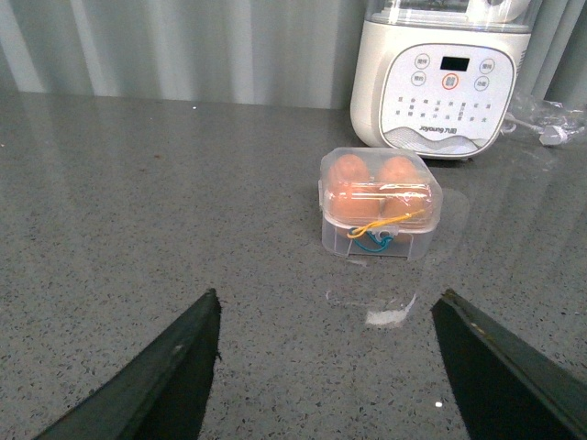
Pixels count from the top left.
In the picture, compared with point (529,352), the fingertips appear higher.
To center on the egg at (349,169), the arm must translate right.
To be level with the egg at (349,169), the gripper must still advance 23cm.
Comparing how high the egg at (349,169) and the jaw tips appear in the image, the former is higher.
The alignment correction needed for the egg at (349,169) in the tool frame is 4cm right and 5cm down.
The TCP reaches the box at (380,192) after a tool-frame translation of 6cm right, 5cm down and 19cm forward.
